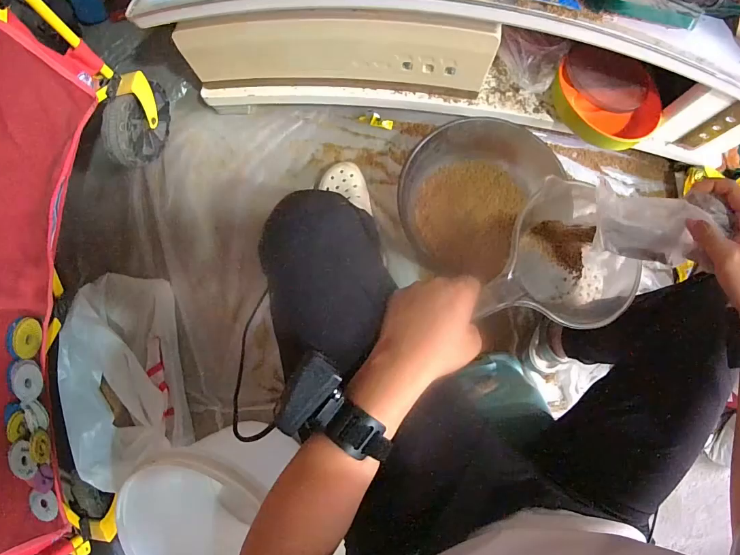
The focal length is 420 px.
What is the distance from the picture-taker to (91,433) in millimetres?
653

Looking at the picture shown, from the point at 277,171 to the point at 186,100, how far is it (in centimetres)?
34.9

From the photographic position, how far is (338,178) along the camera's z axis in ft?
2.727

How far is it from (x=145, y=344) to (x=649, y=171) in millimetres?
1208

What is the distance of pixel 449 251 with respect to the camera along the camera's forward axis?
0.854m

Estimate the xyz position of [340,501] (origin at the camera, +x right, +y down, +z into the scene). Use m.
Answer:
(-0.031, 0.177, 0.299)

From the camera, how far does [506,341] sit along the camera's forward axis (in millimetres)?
816

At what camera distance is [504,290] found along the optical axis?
0.408 m

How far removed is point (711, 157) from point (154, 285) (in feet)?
4.388

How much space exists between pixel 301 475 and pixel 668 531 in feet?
3.521

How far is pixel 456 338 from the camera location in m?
0.352

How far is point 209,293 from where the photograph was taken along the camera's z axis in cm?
89.0

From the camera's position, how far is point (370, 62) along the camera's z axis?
70.9cm

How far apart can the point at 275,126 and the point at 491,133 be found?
48.5 cm

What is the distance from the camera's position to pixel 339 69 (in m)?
0.731

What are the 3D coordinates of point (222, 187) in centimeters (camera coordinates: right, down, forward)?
(-34.7, -20.7, 91.2)

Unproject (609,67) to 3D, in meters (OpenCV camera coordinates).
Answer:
(0.453, -0.438, 0.656)
